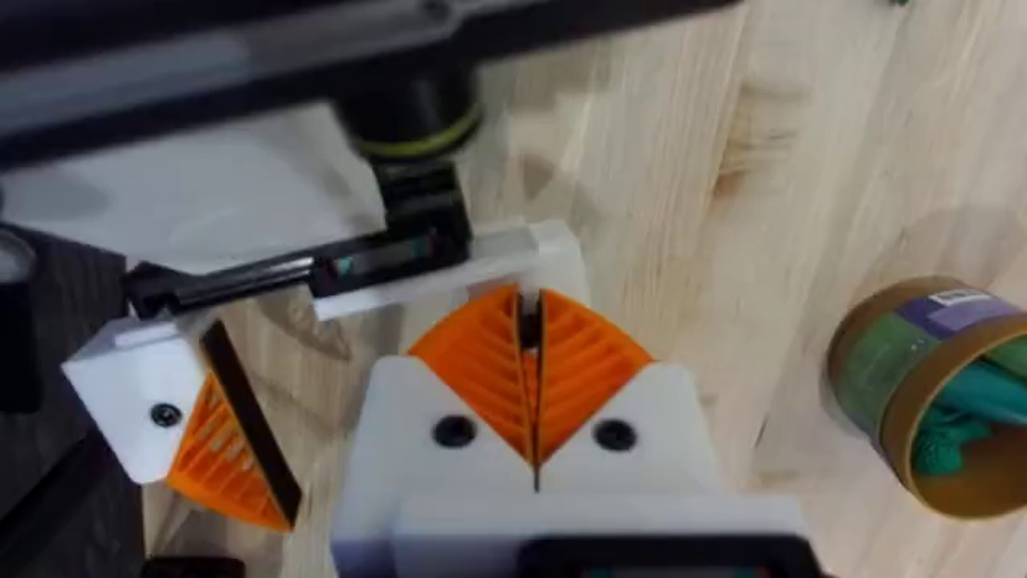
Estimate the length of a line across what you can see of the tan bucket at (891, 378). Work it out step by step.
True span ≈ 15.1 cm
Opposite edges: (925, 278), (925, 504)
Span in the image = 504 - 278 = 226 px
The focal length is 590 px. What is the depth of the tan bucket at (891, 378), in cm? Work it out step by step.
Distance = focal length × true span / span in the image = 590 × 15.1 / 226 = 39.4 cm
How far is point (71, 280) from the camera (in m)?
1.238
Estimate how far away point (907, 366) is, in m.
0.360
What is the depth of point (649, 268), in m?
0.397
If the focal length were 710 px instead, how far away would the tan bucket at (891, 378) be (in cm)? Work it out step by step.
Distance = focal length × true span / span in the image = 710 × 15.1 / 226 = 47.4 cm
